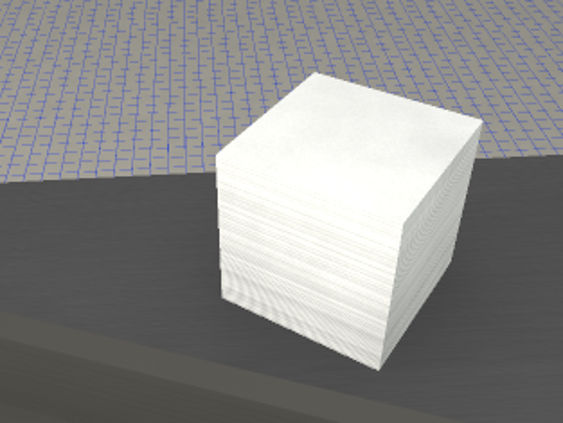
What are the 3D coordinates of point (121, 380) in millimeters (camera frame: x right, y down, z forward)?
(-39, 41, 176)

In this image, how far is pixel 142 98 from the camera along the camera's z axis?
197.6cm

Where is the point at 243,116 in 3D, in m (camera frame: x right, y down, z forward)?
(-0.098, -0.246, 1.910)

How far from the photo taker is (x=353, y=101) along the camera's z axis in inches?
8.91

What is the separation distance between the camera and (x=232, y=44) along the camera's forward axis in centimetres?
223.1

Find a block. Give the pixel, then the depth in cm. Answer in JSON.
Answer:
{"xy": [342, 213], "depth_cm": 19.0}

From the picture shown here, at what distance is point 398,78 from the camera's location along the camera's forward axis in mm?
2075

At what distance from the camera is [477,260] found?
25.5 cm

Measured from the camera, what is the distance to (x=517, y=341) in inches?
8.91

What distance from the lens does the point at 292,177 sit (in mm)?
195

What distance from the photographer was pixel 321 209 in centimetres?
19.3
